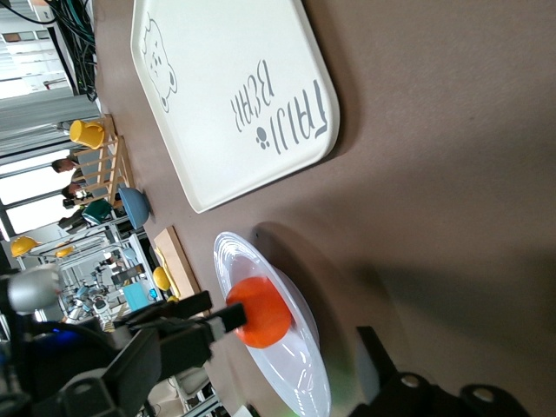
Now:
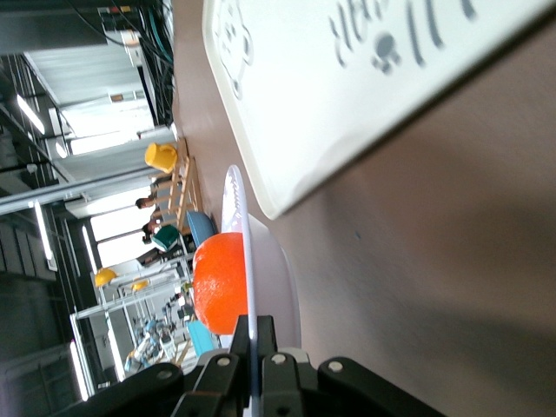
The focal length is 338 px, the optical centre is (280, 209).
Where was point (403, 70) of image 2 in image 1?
[270, 151]
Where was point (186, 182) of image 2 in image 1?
[115, 160]
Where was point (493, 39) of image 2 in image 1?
[304, 159]
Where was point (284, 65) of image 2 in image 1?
[202, 109]
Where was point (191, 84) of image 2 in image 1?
[117, 73]
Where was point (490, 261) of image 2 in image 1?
[316, 260]
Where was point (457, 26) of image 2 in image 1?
[291, 143]
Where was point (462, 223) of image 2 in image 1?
[304, 239]
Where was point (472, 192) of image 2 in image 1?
[306, 225]
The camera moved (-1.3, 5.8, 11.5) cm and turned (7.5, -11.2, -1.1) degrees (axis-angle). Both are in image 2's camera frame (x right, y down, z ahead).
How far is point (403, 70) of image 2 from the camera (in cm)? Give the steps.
In image 1: (270, 151)
Lens distortion: small
Without the rotation = (270, 151) rotated by (-7.5, 11.2, 1.1) degrees = (337, 196)
Disparity in y = 196 - 70 = 126 px
Pixels from centre = 196 - 209 = -13 px
Depth = (focal length × move down - pixels from centre × move ahead) / disparity = (338 × 5.8 - (-13) × 11.5) / 126 = (1960.4 - (-149.5)) / 126 = 2109.9 / 126 = 16.7 cm
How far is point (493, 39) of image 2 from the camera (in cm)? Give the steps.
In image 1: (304, 159)
Lens distortion: small
Without the rotation = (304, 159) rotated by (-7.5, 11.2, 1.1) degrees = (372, 204)
Disparity in y = 204 - 39 = 165 px
Pixels from centre = 204 - 209 = -5 px
Depth = (focal length × move down - pixels from centre × move ahead) / disparity = (338 × 5.8 - (-5) × 11.5) / 165 = (1960.4 - (-57.5)) / 165 = 2017.9 / 165 = 12.2 cm
